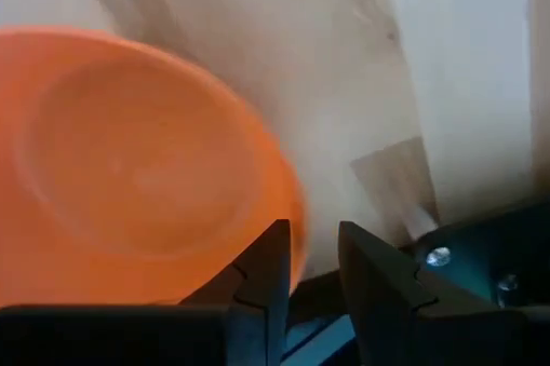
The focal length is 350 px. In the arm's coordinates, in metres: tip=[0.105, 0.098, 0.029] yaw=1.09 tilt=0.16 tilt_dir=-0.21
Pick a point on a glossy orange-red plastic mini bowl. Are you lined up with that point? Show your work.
Glossy orange-red plastic mini bowl: at (115, 180)
Going straight down, the gripper lands at: (303, 159)
Gap right in the image ~ -0.078 m
Gap up in the image ~ -0.004 m
Image right, in the arm's axes = (cos(yaw), sin(yaw)) = (cos(1.09), sin(1.09)) = (0.462, 0.887)
Image up, in the arm's axes = (-sin(yaw), cos(yaw)) = (-0.887, 0.462)
Move = gap right * image right + gap up * image up = -0.078 * (0.462, 0.887) + (-0.004) * (-0.887, 0.462) = (-0.032, -0.071) m
Goal = tip + move = (0.105, 0.098) + (-0.032, -0.071) = (0.073, 0.027) m
Length of the move = sqrt((-0.032)**2 + (-0.071)**2) = 0.078 m
Lined up (within 0.02 m)? 0.078 >= 0.02, so no
